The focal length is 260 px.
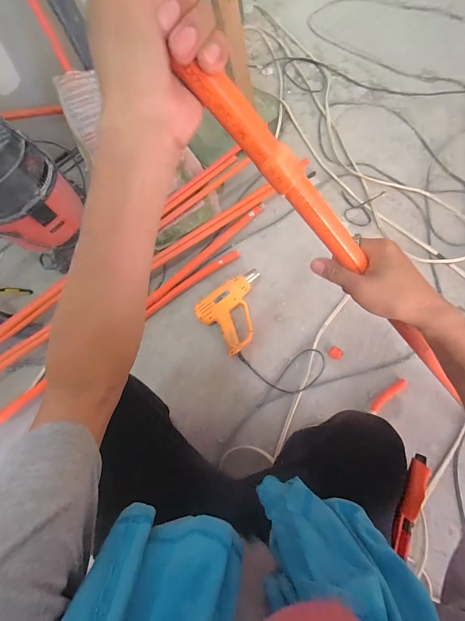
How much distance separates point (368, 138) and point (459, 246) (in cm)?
55.3

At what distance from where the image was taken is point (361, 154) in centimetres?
104.6

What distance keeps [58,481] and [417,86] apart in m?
1.806

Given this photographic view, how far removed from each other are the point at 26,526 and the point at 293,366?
2.290 ft

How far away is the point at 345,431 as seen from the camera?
0.406 m

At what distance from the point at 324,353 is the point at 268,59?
144.7 centimetres

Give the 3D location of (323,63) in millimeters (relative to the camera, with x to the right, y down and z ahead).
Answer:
(435, -1175, 1252)

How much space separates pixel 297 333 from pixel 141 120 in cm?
73.2

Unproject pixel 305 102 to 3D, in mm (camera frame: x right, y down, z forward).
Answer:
(323, -925, 1169)

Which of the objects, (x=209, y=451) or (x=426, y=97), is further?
(x=426, y=97)

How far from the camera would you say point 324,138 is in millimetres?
1081

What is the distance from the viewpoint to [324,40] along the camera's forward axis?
1367mm

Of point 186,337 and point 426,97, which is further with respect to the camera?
point 426,97

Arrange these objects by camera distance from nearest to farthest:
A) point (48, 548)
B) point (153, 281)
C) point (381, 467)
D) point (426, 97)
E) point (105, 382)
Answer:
point (48, 548) < point (105, 382) < point (381, 467) < point (153, 281) < point (426, 97)

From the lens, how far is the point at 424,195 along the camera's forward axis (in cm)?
94.8

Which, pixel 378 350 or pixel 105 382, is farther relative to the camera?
pixel 378 350

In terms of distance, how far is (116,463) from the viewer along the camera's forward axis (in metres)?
0.429

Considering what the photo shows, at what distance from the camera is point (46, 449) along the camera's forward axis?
19.3 cm

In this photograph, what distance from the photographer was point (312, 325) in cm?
82.2

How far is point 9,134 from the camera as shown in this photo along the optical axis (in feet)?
2.028

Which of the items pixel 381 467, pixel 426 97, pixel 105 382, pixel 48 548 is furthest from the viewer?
pixel 426 97

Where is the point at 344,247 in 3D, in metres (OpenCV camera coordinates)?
(0.116, -0.066, 0.273)

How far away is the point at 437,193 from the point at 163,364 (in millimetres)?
1143
